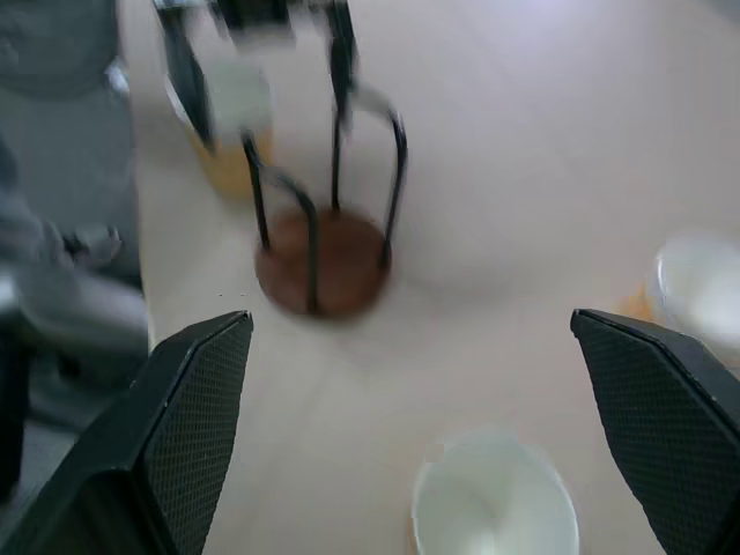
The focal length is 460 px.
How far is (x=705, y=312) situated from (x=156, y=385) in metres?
0.32

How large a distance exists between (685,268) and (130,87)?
1.630 ft

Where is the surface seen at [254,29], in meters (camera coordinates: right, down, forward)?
(-0.061, -0.138, 0.253)

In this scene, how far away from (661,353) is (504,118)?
442 millimetres

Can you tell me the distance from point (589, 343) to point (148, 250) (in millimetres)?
329

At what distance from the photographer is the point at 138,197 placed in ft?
1.23

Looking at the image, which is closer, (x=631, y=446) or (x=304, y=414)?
(x=631, y=446)

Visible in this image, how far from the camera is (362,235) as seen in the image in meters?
0.36

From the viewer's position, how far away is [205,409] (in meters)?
0.07

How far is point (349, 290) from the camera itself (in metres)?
0.34

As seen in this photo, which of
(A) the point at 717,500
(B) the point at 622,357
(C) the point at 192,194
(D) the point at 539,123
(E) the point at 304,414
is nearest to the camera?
(A) the point at 717,500

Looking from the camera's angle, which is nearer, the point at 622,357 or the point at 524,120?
the point at 622,357

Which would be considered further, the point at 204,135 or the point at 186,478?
the point at 204,135

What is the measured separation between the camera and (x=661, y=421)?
72mm

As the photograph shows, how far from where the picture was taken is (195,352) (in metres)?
0.07

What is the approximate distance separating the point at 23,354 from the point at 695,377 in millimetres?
518

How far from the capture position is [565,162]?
44.0 cm

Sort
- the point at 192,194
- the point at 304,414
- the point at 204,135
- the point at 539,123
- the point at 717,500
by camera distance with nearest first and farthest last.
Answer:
the point at 717,500
the point at 204,135
the point at 304,414
the point at 192,194
the point at 539,123

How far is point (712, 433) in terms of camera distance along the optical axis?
0.06 meters

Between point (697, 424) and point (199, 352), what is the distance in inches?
2.97

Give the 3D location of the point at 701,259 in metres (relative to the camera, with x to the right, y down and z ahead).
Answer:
(0.219, -0.011, 0.293)

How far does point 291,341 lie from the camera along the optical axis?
31.7 centimetres

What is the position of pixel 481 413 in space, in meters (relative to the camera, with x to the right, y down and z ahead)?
(0.077, 0.089, 0.299)
